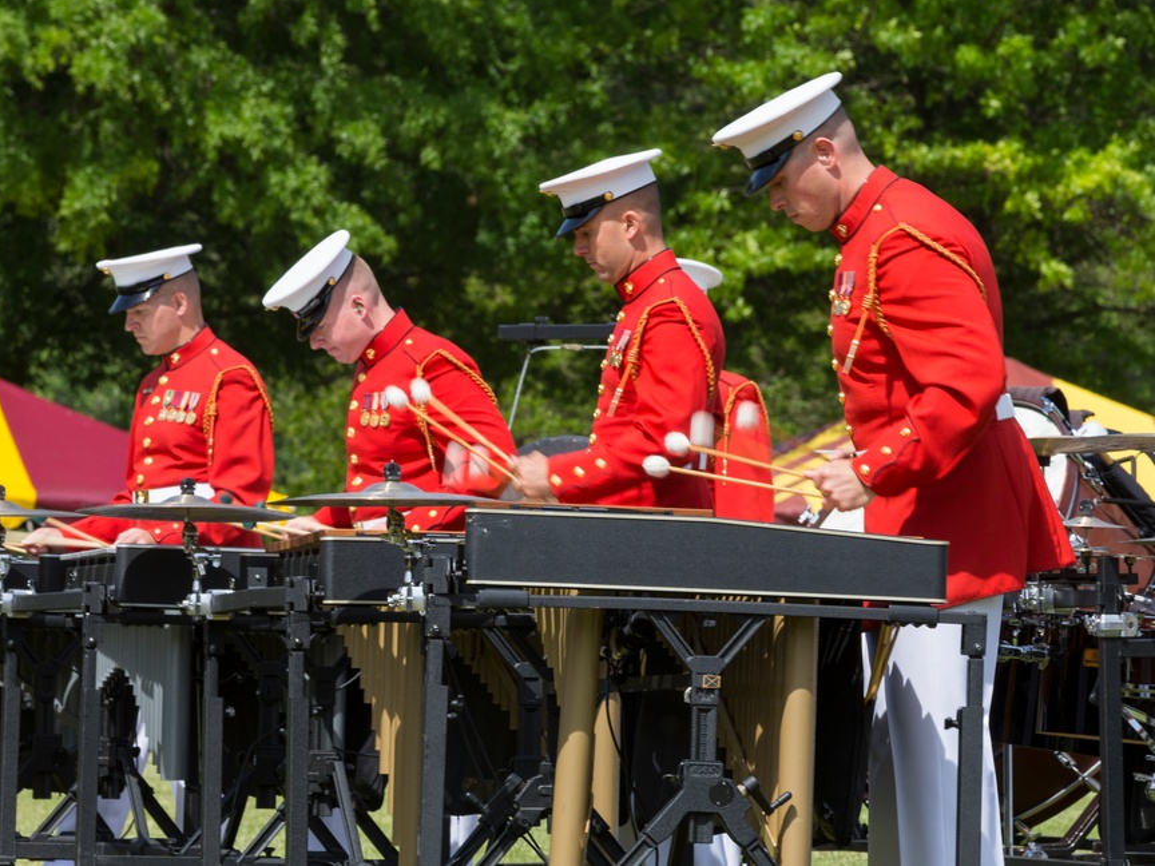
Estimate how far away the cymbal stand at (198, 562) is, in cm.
1225.8
